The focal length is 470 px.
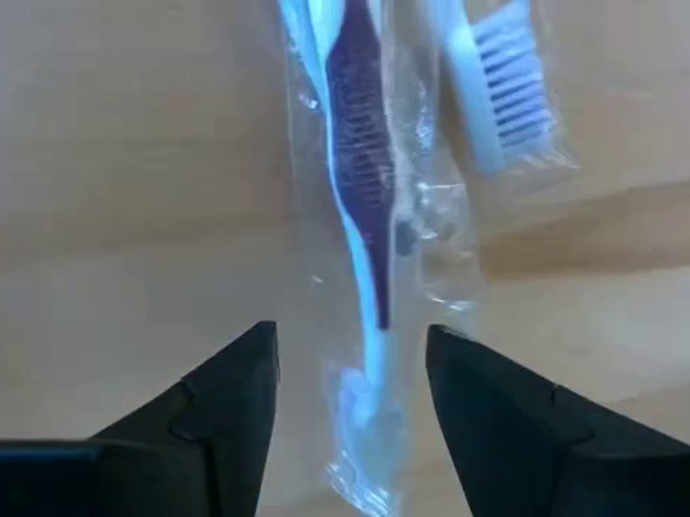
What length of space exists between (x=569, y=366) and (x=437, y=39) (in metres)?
0.121

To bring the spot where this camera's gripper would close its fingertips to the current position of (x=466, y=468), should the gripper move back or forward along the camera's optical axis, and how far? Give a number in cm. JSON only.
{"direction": "back", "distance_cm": 2.5}

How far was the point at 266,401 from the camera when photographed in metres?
0.086

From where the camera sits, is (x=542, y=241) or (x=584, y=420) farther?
(x=542, y=241)

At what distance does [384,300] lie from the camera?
0.113 metres

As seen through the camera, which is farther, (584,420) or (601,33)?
(601,33)

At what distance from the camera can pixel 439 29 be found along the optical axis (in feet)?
0.317

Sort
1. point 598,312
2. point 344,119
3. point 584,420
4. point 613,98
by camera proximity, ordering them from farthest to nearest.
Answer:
point 598,312
point 613,98
point 344,119
point 584,420

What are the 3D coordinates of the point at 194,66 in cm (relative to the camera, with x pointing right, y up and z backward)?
(-2.8, 3.6, -8.4)

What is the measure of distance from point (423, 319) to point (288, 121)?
0.065 m

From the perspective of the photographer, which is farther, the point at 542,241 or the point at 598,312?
the point at 598,312

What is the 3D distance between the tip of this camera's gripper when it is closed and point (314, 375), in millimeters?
23

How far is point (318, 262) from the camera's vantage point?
4.39 inches

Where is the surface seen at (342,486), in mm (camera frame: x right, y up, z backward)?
(-1, -74, -150)

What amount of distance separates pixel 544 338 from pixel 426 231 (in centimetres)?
6.5

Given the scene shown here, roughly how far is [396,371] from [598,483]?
8.1 centimetres

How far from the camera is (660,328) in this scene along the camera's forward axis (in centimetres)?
17.1

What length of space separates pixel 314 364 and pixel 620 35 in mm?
108

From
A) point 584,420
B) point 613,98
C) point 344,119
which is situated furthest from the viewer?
point 613,98

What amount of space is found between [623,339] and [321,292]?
4.54 inches

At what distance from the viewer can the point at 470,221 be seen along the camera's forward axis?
0.121 m

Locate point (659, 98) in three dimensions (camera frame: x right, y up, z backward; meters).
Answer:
(0.080, 0.041, -0.124)

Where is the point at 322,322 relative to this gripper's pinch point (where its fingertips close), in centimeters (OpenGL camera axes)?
(-0.7, 0.4, -1.0)

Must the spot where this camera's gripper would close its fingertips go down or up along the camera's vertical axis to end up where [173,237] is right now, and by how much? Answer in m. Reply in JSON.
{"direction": "up", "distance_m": 0.024}

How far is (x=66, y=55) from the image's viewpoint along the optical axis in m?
0.077

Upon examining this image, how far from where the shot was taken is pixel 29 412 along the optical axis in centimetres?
10.3

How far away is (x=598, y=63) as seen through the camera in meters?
0.114
